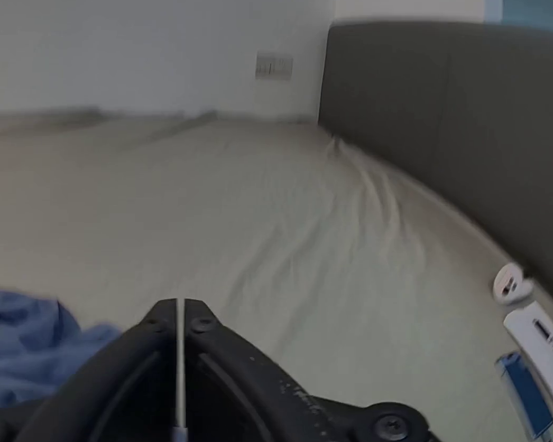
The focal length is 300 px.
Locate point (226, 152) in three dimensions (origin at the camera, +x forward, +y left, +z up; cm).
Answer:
(87.0, 14.6, 20.3)

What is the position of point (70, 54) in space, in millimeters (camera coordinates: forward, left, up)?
(905, 838, 700)

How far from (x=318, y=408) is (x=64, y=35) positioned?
1424 mm

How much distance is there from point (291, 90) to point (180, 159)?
82.6 centimetres

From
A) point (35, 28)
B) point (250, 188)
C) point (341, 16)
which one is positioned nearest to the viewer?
point (250, 188)

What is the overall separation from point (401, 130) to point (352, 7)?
664 mm

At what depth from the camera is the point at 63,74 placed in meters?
0.94

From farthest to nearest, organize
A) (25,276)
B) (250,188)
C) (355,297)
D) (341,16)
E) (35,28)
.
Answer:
(341,16) → (35,28) → (250,188) → (355,297) → (25,276)

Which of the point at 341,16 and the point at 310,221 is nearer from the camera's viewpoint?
the point at 310,221

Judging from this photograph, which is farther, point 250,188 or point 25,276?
point 250,188

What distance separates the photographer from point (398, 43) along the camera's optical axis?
84.8cm

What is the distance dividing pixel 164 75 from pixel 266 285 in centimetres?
109.4

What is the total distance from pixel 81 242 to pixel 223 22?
1.13 metres

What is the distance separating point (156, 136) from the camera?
2.983 feet

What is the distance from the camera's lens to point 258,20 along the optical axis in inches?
44.49

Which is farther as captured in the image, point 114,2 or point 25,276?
point 114,2

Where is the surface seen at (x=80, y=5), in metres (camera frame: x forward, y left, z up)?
(0.813, 0.757, 0.887)

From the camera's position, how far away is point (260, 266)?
458 millimetres

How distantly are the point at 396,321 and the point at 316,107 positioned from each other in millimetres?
1252

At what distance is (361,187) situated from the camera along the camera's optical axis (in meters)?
0.80

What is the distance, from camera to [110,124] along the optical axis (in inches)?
37.71

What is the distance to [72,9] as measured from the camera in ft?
2.65

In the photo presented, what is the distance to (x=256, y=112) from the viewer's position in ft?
4.45
